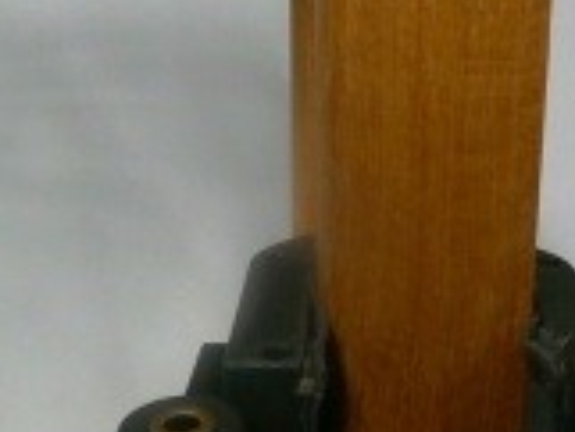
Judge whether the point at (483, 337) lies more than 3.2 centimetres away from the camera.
yes
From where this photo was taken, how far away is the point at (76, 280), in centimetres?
Its depth is about 28.0 centimetres.
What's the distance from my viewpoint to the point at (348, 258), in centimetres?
The depth is 8.0 centimetres.
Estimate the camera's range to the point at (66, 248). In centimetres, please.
Estimated at 29.1 centimetres.
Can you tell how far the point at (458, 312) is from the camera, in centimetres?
8.0 centimetres from the camera.
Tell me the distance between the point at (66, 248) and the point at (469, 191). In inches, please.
That's roughly 9.3 inches.
